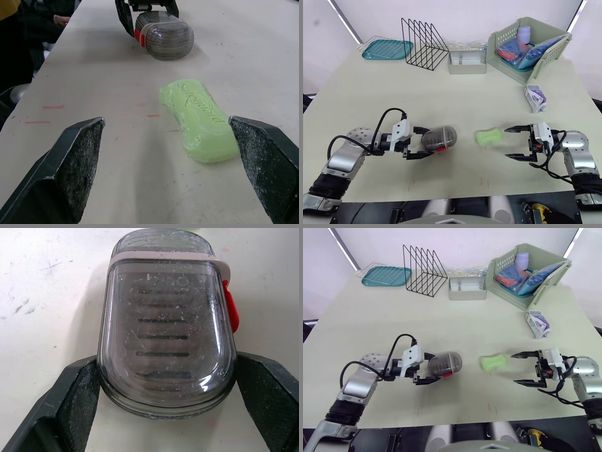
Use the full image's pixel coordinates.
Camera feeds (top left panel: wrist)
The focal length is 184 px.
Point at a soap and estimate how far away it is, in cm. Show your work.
Position in the image: (201, 119)
Edges: (181, 131), (221, 110)
Size in the image = √((221 − 181)² + (131 − 110)²) = 45 px
Real size ≈ 3.9 cm
Distance from the camera = focal length × real size ÷ size in the image = 184 × 3.9 ÷ 45 = 15.9 cm
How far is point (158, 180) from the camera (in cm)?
12.6
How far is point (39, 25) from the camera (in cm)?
81.8
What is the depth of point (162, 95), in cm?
18.2
